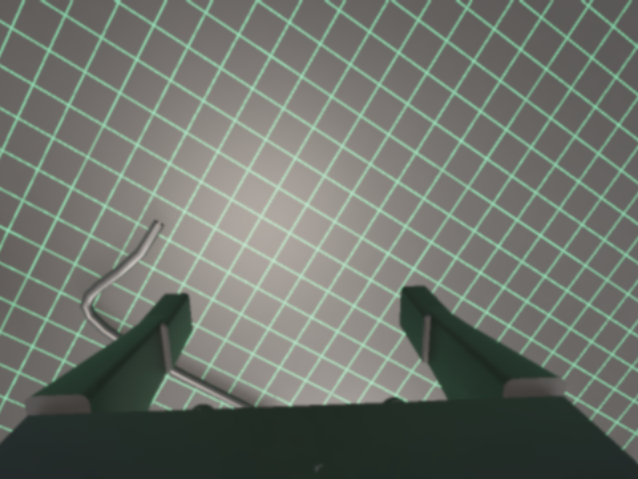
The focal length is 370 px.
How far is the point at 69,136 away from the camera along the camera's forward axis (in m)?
0.15

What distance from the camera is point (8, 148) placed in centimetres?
15.2

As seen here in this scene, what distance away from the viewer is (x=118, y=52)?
151mm

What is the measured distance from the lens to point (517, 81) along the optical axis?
17.5 centimetres

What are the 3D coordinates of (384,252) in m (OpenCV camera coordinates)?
(0.031, 0.006, 0.183)

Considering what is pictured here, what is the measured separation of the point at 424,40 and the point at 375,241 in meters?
0.09

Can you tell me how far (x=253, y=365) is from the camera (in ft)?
0.61

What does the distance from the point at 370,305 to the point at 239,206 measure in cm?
8.1

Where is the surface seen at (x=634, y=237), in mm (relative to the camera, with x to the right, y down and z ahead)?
(161, -1, 199)

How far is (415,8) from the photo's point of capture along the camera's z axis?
16.3cm

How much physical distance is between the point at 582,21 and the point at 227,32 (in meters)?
0.16

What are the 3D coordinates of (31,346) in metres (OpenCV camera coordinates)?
(-0.138, 0.051, 0.170)

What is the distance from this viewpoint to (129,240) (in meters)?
0.17

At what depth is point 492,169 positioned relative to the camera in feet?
0.60

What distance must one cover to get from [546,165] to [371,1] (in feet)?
0.37

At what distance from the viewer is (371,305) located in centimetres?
18.8
